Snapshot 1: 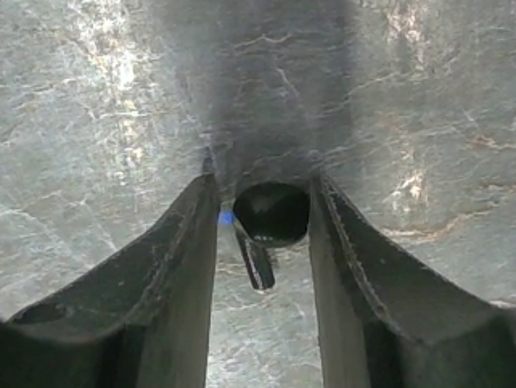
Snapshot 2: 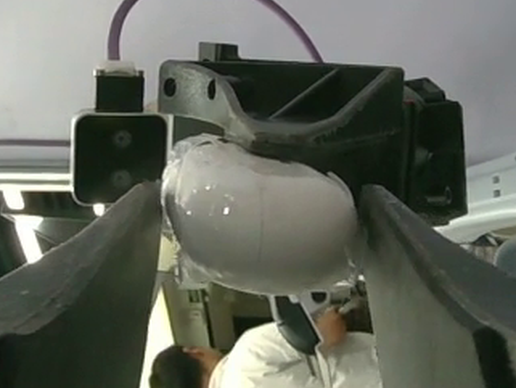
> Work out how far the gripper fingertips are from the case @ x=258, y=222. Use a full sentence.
The gap from the gripper tips to the case @ x=258, y=222 is around 2.3 centimeters.
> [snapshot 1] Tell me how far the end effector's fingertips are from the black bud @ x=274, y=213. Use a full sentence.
The gap between the jaw tips and the black bud @ x=274, y=213 is about 0.6 centimeters.
